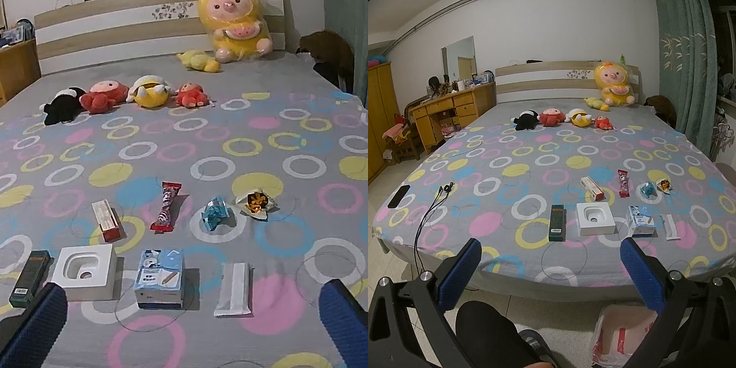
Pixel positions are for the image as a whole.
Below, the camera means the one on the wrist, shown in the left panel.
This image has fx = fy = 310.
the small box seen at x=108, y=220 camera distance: 560 millimetres.
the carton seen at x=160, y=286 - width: 64 millimetres.
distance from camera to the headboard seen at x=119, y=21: 1821 millimetres.
